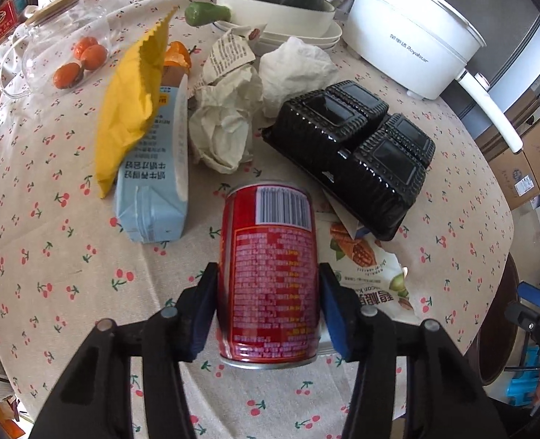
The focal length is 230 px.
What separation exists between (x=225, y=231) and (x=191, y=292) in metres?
0.03

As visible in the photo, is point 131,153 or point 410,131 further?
point 410,131

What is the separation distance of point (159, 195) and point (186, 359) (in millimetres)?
74

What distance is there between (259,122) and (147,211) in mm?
128

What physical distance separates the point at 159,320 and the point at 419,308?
0.609 feet

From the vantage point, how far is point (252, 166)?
0.546 ft

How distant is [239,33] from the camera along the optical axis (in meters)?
0.15

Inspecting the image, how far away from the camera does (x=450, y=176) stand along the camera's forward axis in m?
0.22

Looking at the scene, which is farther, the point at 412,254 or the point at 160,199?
the point at 412,254

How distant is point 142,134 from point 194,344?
0.260ft

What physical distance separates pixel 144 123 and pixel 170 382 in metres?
0.08

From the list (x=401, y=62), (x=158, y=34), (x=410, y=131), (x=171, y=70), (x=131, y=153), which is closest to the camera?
(x=158, y=34)

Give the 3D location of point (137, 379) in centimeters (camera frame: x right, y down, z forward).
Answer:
(-8.4, 10.3, 9.8)

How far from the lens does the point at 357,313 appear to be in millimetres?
75

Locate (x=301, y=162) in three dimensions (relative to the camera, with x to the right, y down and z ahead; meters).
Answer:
(0.020, -0.037, 0.142)

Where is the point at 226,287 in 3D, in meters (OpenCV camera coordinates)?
(-0.019, 0.029, 0.094)

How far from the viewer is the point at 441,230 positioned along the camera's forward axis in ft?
0.58

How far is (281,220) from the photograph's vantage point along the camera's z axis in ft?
0.33

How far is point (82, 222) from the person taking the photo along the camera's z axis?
0.12 m

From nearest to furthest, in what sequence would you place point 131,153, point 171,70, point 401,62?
point 131,153
point 171,70
point 401,62

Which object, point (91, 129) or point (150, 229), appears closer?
point (150, 229)

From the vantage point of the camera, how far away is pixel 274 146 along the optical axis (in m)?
0.15

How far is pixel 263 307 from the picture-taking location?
85mm
